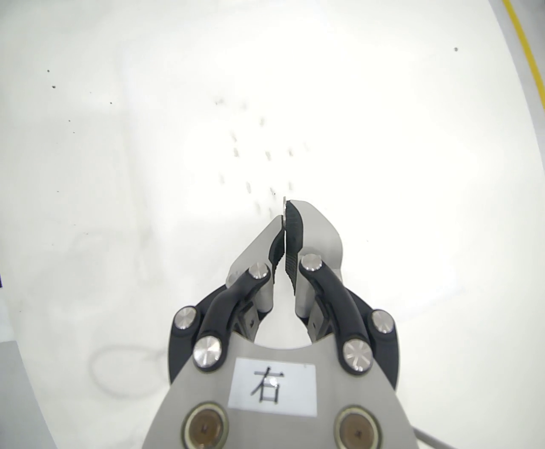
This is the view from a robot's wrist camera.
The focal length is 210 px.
**Question:** Tell me if point column 83, row 40 is beyond 7 centimeters from the camera. Return a boolean.
**Answer:** True

**Question:** Give me the depth of point column 390, row 131. (Unit: cm) Tell me briefly.
**Answer:** Depth: 19.0 centimeters.

**Question:** If I'm looking through this camera, how far away is point column 209, row 78, in cm? Tell me briefly.
**Answer:** 18.0 centimeters, roughly.

**Question:** From this vantage point, how far off is point column 126, row 303, in cm? Tell me briefly.
**Answer:** Roughly 17.0 centimeters.

**Question:** What distance separates point column 188, row 104 from the camera, in cm? Tell me briefly.
**Answer:** 17.8 centimeters.

**Question:** What distance separates point column 169, row 144 from the camera, in cm? Tell me briefly.
**Answer:** 17.6 centimeters from the camera.

**Question:** Compute the depth of point column 224, row 134 in camera coordinates. (Unit: cm) Tell me briefly.
**Answer:** About 17.9 centimeters from the camera.

